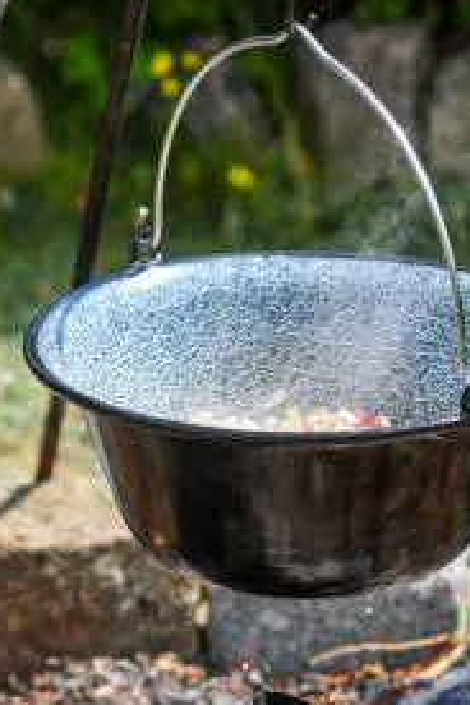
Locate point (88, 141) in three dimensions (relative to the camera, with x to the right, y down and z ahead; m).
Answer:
(-0.51, -0.73, 5.75)

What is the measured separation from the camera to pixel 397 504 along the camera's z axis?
192 centimetres

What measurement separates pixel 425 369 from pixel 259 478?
64cm

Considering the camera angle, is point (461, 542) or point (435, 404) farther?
point (435, 404)

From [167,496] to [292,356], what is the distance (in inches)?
23.3

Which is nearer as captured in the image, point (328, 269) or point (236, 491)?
point (236, 491)

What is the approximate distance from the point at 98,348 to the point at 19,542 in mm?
873

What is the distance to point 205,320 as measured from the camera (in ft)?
7.97

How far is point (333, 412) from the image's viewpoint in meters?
2.48

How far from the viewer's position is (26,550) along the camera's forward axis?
3.03m

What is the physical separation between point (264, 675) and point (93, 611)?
35 centimetres

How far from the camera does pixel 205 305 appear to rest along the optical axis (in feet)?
7.96

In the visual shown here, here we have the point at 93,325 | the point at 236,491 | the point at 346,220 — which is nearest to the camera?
the point at 236,491

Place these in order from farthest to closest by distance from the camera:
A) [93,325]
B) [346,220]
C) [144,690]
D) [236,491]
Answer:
[346,220], [144,690], [93,325], [236,491]

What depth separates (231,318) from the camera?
8.03ft

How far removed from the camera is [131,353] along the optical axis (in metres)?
2.34

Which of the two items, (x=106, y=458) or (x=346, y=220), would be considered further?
(x=346, y=220)

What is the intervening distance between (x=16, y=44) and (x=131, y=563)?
3.30 m

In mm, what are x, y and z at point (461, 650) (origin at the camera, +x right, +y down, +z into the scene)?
(419, 552, 2983)

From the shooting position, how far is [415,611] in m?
3.03

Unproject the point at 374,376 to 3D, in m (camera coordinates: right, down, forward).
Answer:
(0.22, 0.04, 2.51)

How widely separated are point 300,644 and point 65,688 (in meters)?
0.45

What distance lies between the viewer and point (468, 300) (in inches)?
90.6
